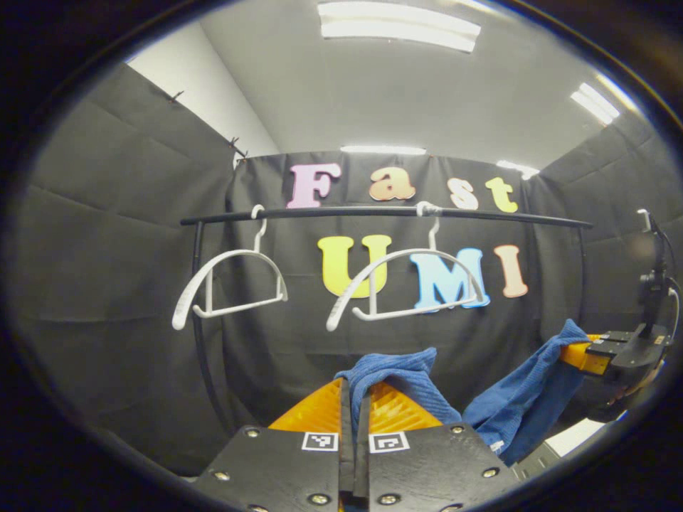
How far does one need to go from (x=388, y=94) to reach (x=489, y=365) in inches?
100.06

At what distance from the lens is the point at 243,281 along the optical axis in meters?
0.949

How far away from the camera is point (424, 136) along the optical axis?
7.334 ft

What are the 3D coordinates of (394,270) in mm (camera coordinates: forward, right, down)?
(934, 222, 69)

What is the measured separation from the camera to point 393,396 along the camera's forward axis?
9.8 cm

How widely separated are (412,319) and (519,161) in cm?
301.6

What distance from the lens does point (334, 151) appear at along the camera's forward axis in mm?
1189

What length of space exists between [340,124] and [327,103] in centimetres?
39.3

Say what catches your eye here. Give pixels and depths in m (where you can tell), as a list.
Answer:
- black rail (383, 212): 0.368 m
- blue cloth (519, 406)

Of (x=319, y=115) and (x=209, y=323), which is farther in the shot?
(x=319, y=115)

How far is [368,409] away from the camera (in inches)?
3.39

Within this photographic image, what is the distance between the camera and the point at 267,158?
1.189 meters

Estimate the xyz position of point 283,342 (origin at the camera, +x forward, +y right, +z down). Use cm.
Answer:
(84.6, -23.8, 39.9)

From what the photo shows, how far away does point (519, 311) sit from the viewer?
2.433 ft

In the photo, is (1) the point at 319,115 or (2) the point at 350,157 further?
(1) the point at 319,115

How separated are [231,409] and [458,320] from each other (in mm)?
1106

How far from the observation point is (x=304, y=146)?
268.3 cm

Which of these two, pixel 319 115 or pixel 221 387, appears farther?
pixel 319 115
